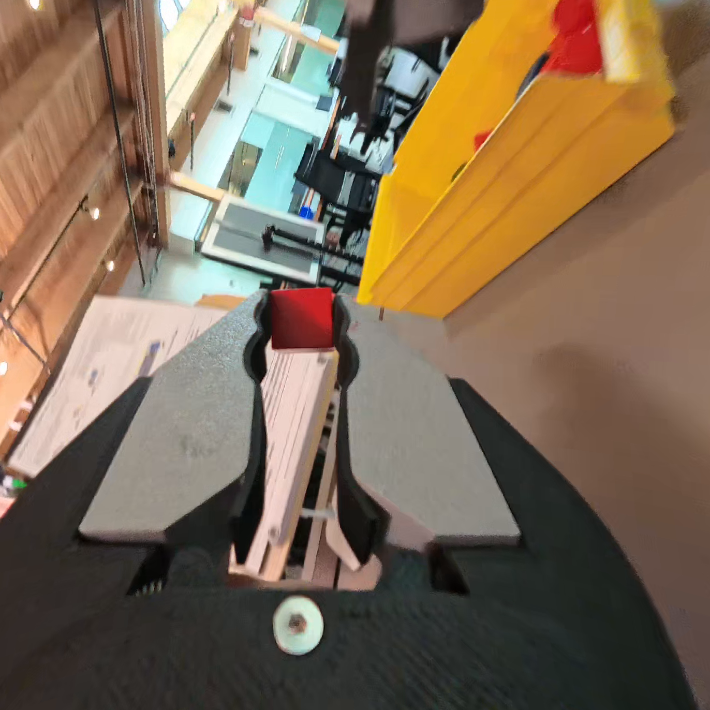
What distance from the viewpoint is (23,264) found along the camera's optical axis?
373.3 cm

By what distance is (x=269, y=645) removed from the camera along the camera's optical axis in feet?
0.161

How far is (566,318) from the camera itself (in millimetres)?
318

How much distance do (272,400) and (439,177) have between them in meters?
0.356

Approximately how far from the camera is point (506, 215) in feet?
1.129

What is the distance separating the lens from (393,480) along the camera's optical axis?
74 millimetres

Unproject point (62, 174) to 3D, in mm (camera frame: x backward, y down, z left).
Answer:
(-4189, -2030, 3284)

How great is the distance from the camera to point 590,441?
270 millimetres

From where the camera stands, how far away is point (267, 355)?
0.518 metres

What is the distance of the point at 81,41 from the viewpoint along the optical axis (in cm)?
346.1

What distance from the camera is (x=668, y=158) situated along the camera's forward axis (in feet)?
0.915

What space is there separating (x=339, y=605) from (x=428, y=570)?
0.049 ft

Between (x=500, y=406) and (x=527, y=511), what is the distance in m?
0.297

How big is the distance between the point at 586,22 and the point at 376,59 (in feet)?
0.825

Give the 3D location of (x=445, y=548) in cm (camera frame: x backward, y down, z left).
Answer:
(-6.6, 2.9, -1.3)

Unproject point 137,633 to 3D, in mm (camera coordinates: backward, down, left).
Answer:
(-48, 32, 26)
